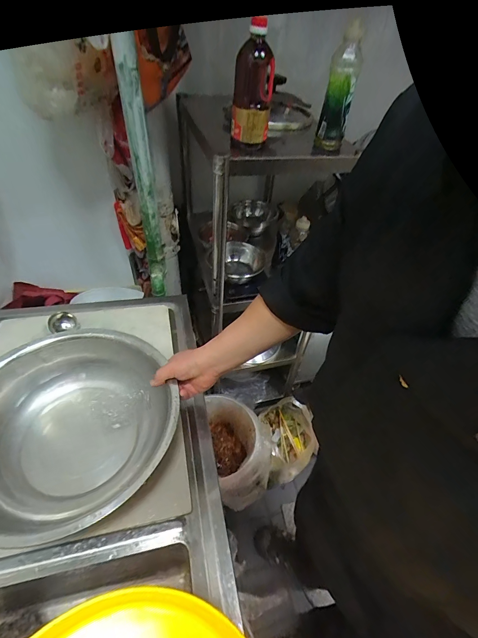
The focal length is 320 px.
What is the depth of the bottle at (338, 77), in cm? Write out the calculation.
Opposite edges: (355, 19), (327, 152)
True size ≈ 29.6 cm
Size in pixels = √((355 - 327)² + (152 - 19)²) = 136 px
Depth = focal length · true size / size in pixels = 320 · 29.6 / 136 = 69.6 cm
